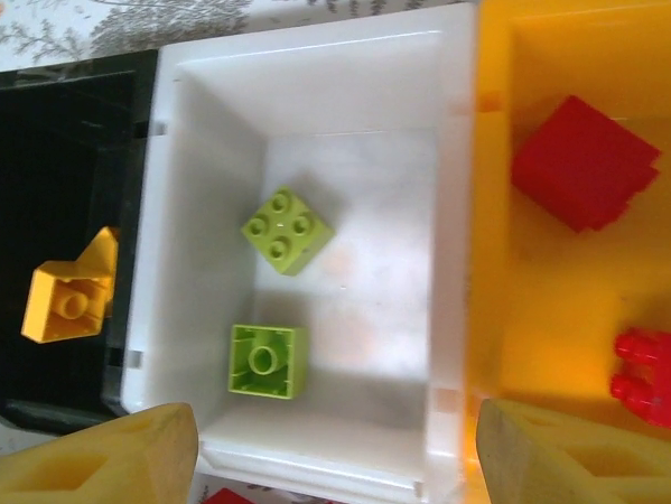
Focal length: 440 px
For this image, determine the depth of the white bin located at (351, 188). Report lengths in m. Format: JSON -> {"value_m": 0.223}
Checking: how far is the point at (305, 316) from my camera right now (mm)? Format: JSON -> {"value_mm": 223}
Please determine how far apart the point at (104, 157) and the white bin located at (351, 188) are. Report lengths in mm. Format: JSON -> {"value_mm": 165}
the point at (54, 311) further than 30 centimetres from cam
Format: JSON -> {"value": false}
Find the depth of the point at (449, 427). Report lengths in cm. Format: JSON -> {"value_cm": 12.5}
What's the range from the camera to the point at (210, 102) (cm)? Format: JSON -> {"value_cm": 18.4}
